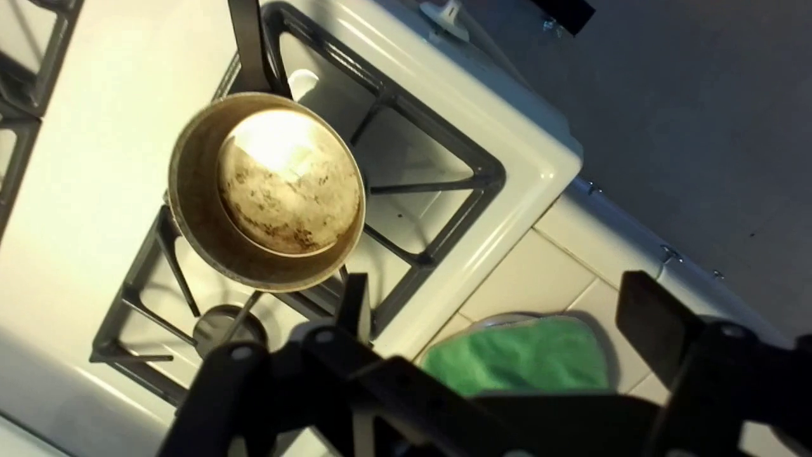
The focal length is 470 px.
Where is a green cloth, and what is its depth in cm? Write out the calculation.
Location: (542, 356)
Edge pixels: (422, 361), (603, 351)
Size in the image = √((603 - 422)² + (361 - 351)²) = 181 px
Actual size ≈ 17.2 cm
Distance = focal length × actual size / size in the image = 470 × 17.2 / 181 = 44.7 cm
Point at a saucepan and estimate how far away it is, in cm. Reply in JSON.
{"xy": [269, 197], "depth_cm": 42.7}
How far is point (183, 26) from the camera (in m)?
0.43
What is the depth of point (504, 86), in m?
0.43
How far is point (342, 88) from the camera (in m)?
0.42
